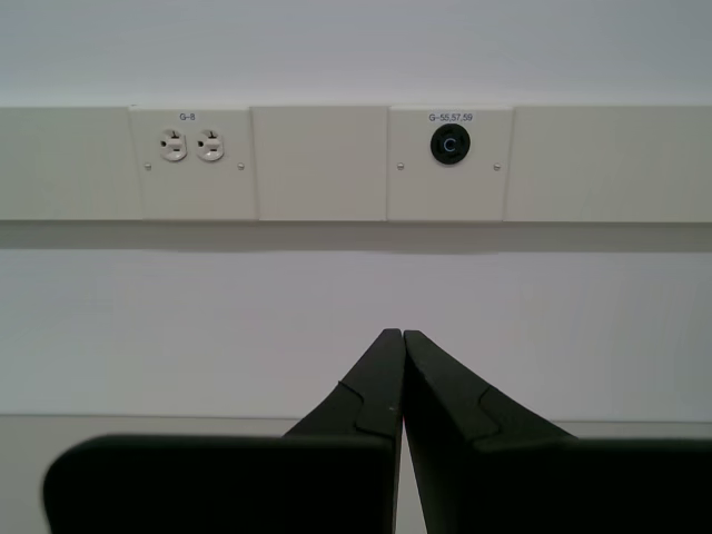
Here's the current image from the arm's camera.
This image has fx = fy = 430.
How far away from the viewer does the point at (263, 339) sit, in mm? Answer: 560
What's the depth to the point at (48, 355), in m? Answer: 0.573
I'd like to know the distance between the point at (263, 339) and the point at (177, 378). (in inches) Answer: 5.4
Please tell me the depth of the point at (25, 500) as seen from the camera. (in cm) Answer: 47.7
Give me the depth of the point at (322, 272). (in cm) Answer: 52.7
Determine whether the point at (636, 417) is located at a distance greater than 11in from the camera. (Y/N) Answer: Y
